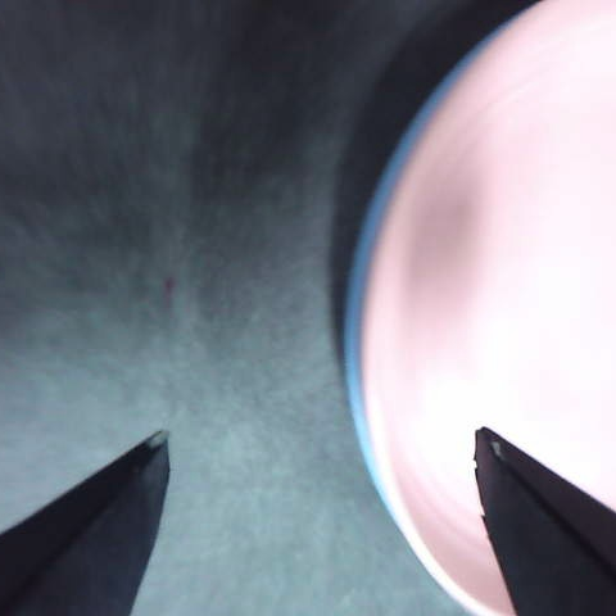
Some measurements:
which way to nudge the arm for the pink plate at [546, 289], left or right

right

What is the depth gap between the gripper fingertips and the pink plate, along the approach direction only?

roughly 3.2 in

